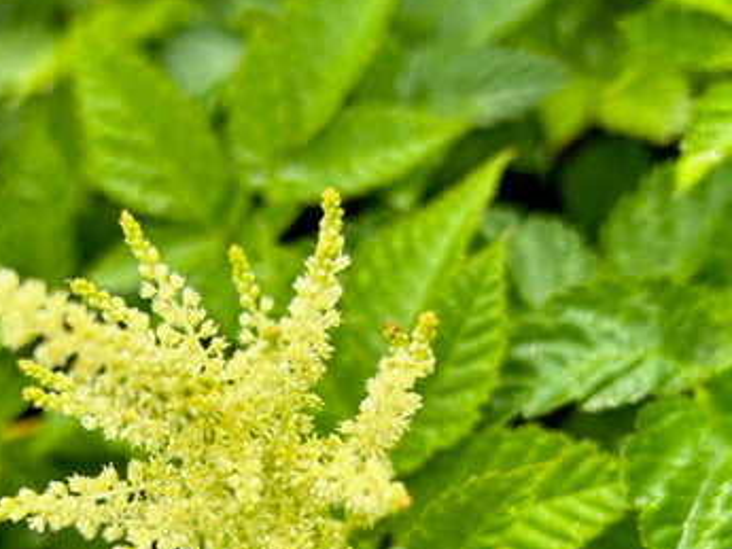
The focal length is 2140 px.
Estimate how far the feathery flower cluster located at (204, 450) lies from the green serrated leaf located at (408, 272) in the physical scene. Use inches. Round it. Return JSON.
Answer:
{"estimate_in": 4}
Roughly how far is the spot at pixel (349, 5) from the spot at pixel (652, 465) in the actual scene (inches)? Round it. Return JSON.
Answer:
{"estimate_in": 6}
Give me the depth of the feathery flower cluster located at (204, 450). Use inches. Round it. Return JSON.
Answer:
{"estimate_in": 15}
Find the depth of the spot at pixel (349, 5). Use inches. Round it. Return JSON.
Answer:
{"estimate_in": 20}
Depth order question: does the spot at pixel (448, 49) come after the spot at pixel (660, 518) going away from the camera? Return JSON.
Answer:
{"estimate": true}
